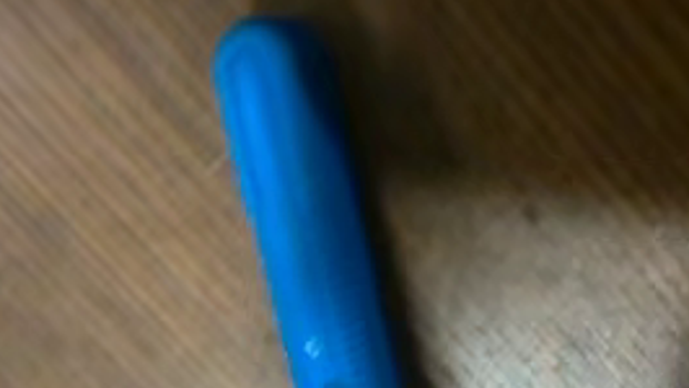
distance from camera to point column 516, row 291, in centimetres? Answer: About 9.6 cm
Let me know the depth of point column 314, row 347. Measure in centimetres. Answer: About 9.0 cm
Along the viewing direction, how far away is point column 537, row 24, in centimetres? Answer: About 8.8 cm
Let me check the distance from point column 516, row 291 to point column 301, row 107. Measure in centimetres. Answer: About 3.2 cm
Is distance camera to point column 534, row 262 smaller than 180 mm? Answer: Yes
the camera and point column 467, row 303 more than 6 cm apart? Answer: Yes
